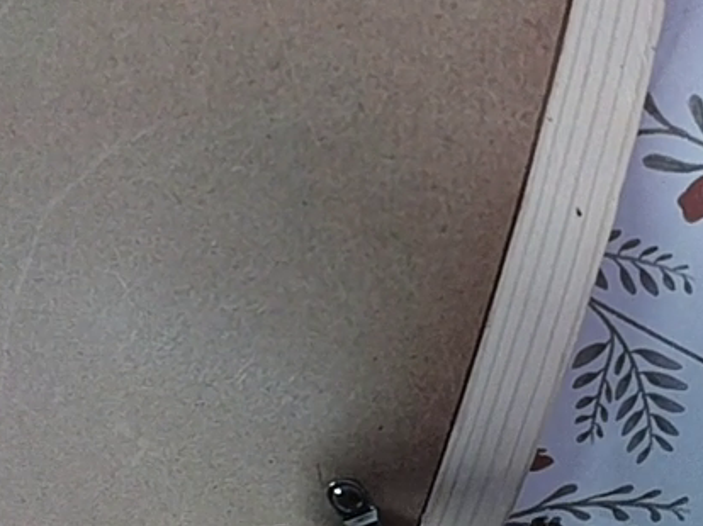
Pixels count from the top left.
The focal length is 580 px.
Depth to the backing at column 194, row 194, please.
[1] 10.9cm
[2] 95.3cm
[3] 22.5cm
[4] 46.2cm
[1]
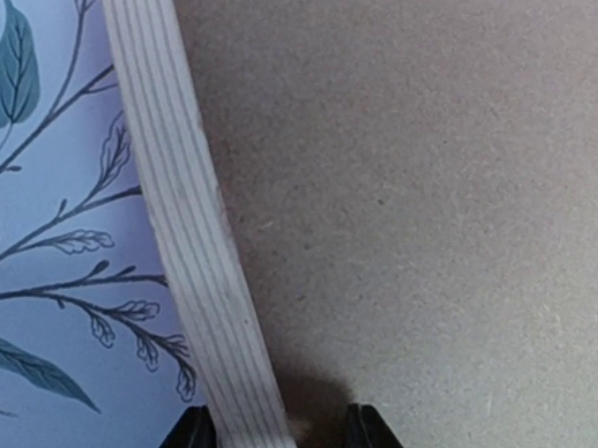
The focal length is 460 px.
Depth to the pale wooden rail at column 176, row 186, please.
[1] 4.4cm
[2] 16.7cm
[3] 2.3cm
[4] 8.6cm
[4]
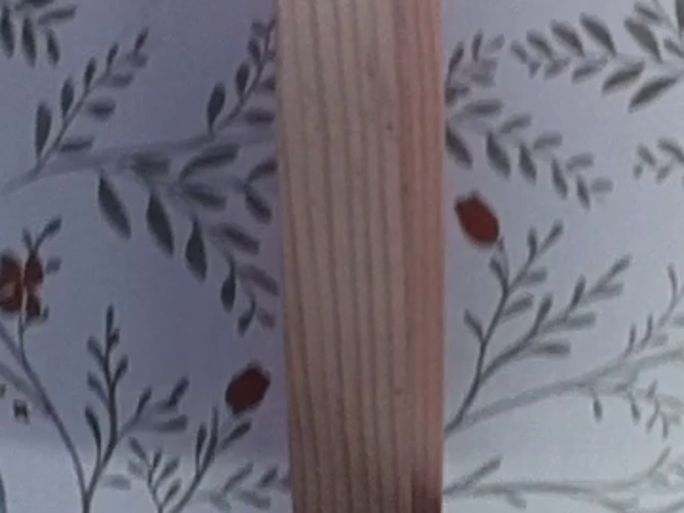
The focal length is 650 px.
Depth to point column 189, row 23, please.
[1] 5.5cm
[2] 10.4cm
[2]
